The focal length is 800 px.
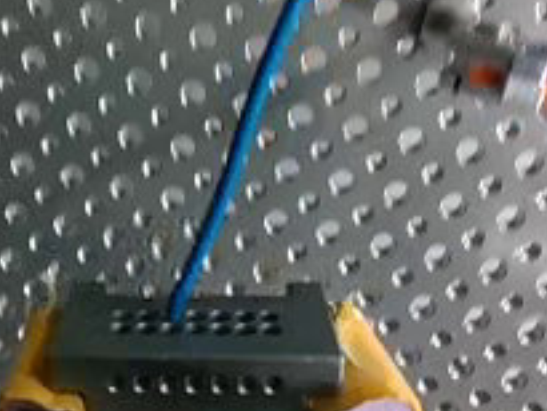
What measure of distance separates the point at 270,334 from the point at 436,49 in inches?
7.43

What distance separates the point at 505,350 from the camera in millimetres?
315

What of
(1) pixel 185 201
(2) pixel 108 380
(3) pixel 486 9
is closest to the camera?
(2) pixel 108 380

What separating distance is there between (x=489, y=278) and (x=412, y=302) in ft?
0.095

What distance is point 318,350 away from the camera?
113 mm

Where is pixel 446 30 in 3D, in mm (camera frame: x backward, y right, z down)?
(-279, 57, -58)

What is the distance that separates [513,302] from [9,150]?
19.8cm

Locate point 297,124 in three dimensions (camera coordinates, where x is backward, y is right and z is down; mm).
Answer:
(-292, 8, -29)

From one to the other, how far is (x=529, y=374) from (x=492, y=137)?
0.094 meters

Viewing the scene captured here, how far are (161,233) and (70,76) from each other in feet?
0.224

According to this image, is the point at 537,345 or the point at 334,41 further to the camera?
the point at 537,345

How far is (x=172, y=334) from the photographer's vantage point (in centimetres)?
11.5

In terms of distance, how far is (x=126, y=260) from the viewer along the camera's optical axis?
31.0 cm

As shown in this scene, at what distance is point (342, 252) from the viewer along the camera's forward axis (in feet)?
1.001

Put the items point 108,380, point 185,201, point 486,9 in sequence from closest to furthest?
1. point 108,380
2. point 486,9
3. point 185,201

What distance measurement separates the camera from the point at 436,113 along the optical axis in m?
0.289

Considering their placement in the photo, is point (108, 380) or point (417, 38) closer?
point (108, 380)

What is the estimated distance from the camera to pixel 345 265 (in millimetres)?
310

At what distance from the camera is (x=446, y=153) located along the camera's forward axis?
293 mm

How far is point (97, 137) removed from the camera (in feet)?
0.973

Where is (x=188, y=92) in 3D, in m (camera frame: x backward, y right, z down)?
(-0.290, -0.031, -0.041)

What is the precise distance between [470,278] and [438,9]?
9.8cm

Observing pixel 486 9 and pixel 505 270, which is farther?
pixel 505 270
